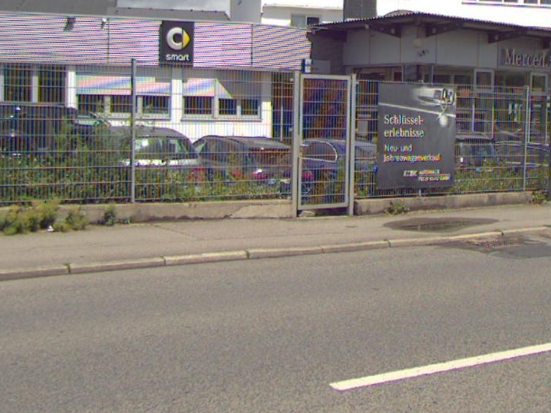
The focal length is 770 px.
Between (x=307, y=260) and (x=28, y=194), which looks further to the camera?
(x=28, y=194)

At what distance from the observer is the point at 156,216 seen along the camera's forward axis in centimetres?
1061

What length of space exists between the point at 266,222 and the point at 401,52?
19.5 metres

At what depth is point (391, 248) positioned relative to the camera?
29.7 feet

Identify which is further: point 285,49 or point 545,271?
point 285,49

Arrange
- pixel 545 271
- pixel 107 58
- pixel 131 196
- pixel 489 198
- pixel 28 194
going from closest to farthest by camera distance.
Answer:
1. pixel 545 271
2. pixel 28 194
3. pixel 131 196
4. pixel 489 198
5. pixel 107 58

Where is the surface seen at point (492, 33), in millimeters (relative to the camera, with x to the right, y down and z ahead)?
(8644, -6604, 29903)

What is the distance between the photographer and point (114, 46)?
27.6 m

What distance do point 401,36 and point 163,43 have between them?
8.90 meters

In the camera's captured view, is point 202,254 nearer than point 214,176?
Yes

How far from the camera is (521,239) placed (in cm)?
1002

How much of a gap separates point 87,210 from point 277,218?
262cm

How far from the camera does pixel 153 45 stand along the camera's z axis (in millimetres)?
27865

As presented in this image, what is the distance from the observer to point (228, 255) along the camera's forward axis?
8.55 metres

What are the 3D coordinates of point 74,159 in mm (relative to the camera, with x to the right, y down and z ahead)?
(-2726, -632, 10430)

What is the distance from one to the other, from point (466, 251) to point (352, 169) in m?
4.16

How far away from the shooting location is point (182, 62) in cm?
2831

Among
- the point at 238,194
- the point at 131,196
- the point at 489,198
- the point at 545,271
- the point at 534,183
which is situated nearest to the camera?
the point at 545,271

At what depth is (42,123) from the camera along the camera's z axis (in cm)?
993

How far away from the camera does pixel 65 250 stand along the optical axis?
8209mm

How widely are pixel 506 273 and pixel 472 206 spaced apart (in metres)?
5.09

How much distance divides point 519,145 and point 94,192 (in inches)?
312

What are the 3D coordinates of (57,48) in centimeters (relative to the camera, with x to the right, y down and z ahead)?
(-785, -547, 2724)
